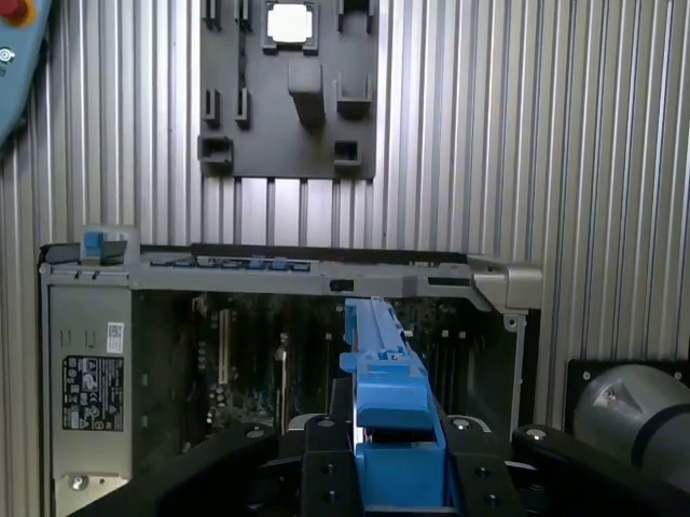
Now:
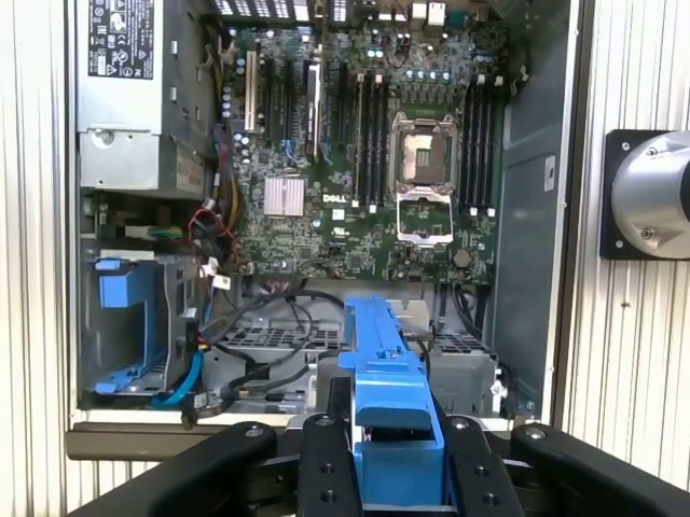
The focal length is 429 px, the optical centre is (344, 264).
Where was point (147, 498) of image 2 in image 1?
on the gripper
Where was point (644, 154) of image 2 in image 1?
[603, 392]
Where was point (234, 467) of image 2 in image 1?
on the gripper
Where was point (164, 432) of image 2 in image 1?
out of view
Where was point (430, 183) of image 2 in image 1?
hidden
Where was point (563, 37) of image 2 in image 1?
[512, 374]
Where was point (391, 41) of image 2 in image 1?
hidden
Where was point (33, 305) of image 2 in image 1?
out of view
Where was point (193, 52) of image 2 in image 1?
[165, 350]
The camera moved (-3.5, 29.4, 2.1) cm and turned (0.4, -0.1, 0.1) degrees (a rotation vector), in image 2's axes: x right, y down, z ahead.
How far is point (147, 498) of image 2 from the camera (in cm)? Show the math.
Match in image 1: it moves with the camera, so can't triangulate
Depth by eye ≈ 8.3 cm
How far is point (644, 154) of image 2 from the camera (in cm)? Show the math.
Match in image 1: (603, 392)
Lens distortion: small
With the camera's turn undone = (603, 392) rotated by (-0.4, 0.1, -0.1) degrees = (605, 395)
Parallax in y = 395 - 154 = 241 px
Pixels from centre = 395 - 264 = 131 px
Depth = (focal length * move down - pixels from centre * move ahead) / parallax = (429 * 29.4 - 131 * 2.1) / 241 = (12612.6 - 275.1) / 241 = 12337.5 / 241 = 51.2 cm
